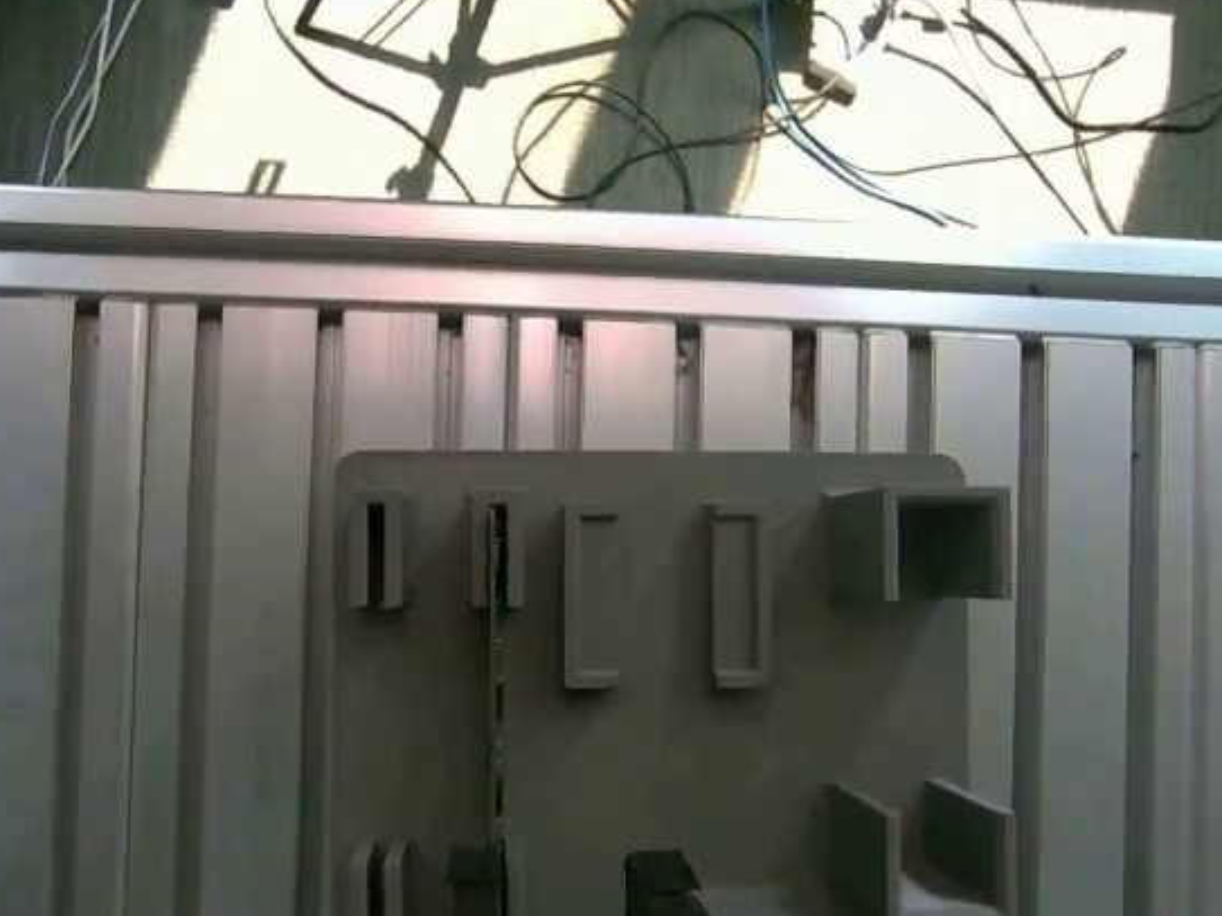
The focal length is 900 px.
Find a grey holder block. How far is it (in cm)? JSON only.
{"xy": [953, 878], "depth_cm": 27.1}
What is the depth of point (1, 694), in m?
0.287
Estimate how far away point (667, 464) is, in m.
0.288
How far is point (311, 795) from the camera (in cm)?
29.0
